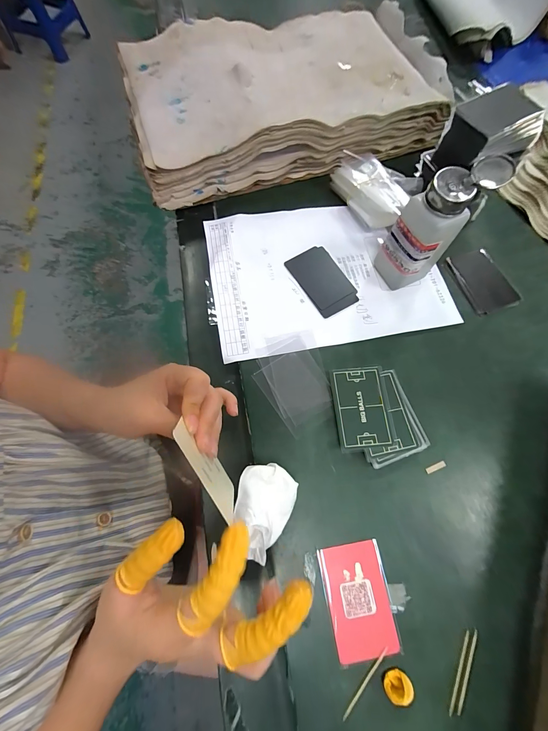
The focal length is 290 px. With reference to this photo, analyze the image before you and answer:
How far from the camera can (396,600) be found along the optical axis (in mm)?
265

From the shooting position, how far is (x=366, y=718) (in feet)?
0.77

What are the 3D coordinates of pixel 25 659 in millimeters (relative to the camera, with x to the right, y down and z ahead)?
(-153, 181, 180)

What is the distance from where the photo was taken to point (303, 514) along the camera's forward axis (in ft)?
0.94

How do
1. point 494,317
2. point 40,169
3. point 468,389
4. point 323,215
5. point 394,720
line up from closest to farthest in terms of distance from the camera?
point 394,720, point 468,389, point 494,317, point 323,215, point 40,169

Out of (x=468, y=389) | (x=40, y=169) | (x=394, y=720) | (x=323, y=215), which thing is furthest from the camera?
(x=40, y=169)

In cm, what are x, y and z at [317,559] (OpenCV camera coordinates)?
(4.0, 18.2, 27.5)

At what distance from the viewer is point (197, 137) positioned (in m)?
0.37

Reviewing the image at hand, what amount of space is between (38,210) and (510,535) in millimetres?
1908

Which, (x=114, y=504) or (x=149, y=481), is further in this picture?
(x=149, y=481)

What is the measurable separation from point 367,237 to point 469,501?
33.8 cm

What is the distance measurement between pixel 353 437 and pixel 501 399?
178 millimetres

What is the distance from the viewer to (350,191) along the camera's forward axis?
405 mm

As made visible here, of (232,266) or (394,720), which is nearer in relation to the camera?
(394,720)

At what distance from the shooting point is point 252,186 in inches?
16.52

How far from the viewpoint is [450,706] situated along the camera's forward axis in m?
0.24

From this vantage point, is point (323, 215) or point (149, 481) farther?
point (323, 215)

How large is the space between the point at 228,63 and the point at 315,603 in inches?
25.50

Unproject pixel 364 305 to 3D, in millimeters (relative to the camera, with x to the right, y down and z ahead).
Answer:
(114, -75, 369)

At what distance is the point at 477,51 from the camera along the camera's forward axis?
55.8 centimetres

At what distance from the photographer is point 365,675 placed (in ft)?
0.81

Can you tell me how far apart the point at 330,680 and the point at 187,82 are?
0.69 meters

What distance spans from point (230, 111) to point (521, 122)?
1.113 ft
